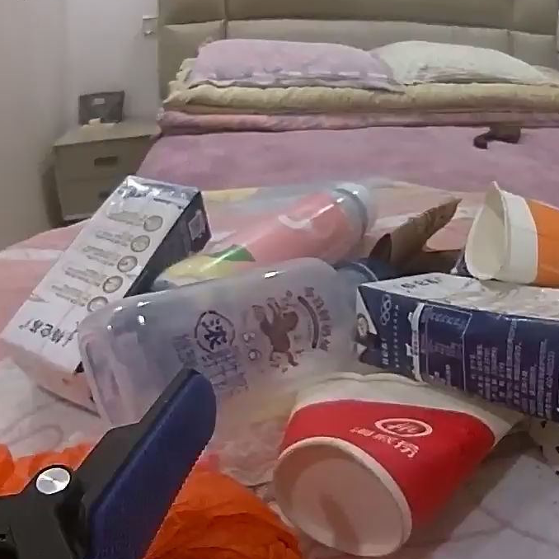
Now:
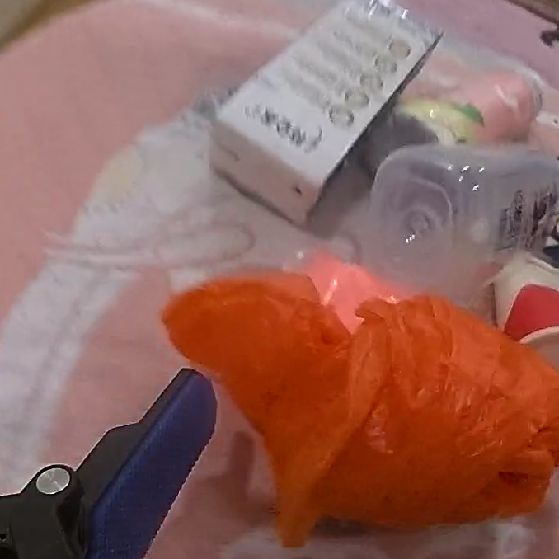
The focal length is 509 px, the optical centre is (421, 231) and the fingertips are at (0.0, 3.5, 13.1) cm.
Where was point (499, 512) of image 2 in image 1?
out of view
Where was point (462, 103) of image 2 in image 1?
[225, 248]
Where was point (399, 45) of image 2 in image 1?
[153, 220]
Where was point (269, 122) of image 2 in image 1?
[36, 330]
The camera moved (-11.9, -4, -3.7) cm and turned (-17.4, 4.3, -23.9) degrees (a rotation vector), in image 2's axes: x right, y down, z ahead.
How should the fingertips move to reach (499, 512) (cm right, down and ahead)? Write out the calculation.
Match in image 1: out of view, so can't triangulate
Depth ≈ 13.7 cm
Right of the camera ≈ 2.4 cm
Down from the camera ≈ 8.6 cm
From the fingertips = (right, down, depth) − fingertips = (2.4, 8.6, 13.7) − (0.0, 3.5, 13.1) = (2.4, 5.1, 0.6) cm
Between the fingers? no
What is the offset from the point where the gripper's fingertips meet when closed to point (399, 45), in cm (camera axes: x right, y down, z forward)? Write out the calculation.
Match in image 1: (153, 220)
Lens distortion: too large to triangulate
Depth ≈ 25.1 cm
Right of the camera ≈ -1.1 cm
Down from the camera ≈ -9.6 cm
From the fingertips = (right, down, depth) − fingertips = (-1.1, -9.6, 25.1) − (0.0, 3.5, 13.1) = (-1.1, -13.1, 12.0) cm
Between the fingers? no
